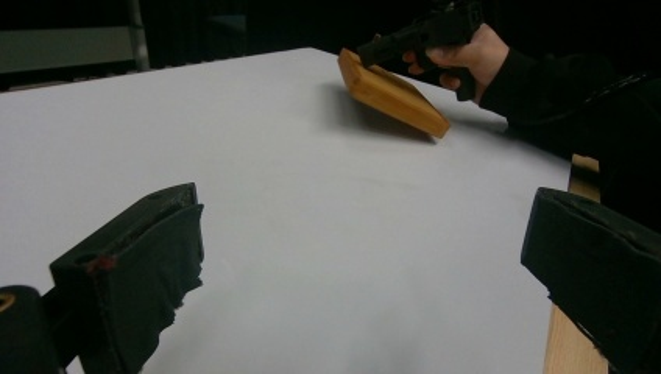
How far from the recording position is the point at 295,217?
0.243 metres

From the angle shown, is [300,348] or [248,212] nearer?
[300,348]

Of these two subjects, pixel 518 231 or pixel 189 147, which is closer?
pixel 518 231

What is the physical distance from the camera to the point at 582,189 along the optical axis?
0.367m

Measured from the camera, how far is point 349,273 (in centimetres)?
20.7

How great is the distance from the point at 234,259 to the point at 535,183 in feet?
0.990

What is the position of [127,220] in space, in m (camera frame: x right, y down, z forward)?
(-0.041, 0.007, 0.068)

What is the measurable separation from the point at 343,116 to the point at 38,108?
1.030ft

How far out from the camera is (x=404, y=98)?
0.362 m

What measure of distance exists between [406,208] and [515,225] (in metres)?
0.090

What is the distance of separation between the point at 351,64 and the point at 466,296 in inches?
11.57

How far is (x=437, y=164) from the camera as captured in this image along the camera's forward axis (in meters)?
0.344

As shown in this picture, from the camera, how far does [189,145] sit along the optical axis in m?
0.306

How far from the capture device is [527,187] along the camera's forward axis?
1.080 ft

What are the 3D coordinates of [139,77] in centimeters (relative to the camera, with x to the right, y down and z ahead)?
(-24.6, -14.2, 43.2)

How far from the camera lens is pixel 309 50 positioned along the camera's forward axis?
0.677 meters

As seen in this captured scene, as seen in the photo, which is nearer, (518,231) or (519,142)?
(518,231)

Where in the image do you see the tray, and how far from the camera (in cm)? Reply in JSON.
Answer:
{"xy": [393, 97], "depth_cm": 35.6}
